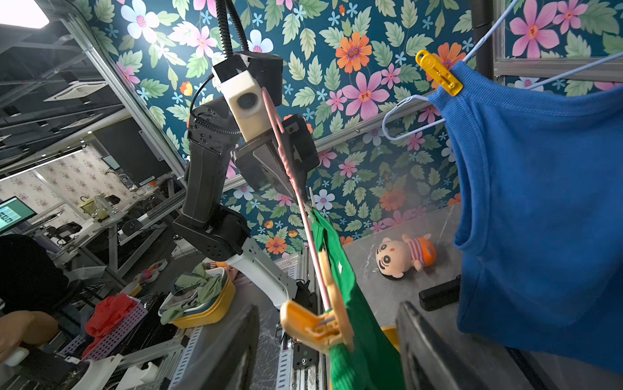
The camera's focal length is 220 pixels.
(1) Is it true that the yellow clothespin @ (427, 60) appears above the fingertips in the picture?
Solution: Yes.
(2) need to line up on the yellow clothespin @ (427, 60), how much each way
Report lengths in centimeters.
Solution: 10.5 centimeters to the right, 9.9 centimeters up.
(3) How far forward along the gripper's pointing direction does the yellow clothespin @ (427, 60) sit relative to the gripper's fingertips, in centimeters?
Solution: 19.2 centimeters.
